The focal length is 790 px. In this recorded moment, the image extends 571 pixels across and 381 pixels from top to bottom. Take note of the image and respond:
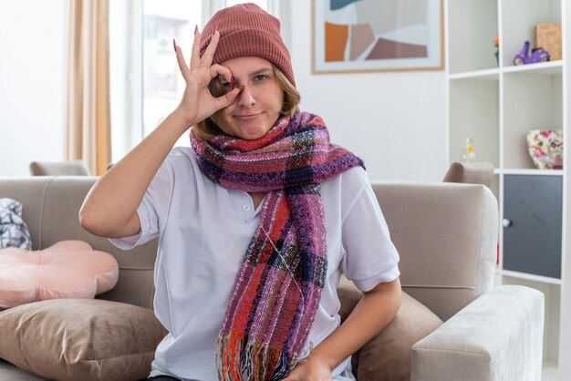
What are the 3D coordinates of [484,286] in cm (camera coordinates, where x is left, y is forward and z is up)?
(-52, 204, -25)

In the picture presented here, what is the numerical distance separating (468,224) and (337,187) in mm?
588

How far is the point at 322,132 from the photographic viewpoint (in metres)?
1.63

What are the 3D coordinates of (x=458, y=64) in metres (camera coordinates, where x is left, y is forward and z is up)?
(-0.85, 3.85, 0.62)

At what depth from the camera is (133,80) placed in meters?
4.96

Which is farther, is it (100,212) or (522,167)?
(522,167)

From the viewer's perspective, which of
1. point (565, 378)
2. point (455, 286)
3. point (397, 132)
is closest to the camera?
point (455, 286)

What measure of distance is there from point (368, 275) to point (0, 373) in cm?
102

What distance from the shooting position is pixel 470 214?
2.02 meters

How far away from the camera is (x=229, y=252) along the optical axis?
1.52 metres

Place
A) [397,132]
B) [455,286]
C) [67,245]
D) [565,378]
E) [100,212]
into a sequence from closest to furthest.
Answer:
[100,212] → [455,286] → [67,245] → [565,378] → [397,132]

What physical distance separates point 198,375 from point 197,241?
258 mm

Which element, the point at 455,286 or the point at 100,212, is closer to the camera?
the point at 100,212

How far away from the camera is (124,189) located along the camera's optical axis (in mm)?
1438

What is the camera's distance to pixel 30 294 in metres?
2.16

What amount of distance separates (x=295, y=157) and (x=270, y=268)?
0.75ft

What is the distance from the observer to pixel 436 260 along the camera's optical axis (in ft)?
6.59

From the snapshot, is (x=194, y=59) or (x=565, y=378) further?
(x=565, y=378)

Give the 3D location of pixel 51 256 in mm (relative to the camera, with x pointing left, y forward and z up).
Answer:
(694, 2332, -196)

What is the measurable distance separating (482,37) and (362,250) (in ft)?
8.67

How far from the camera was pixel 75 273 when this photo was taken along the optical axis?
2.22 metres

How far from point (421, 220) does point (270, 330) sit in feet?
2.26

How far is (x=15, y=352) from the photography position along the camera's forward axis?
6.32 feet
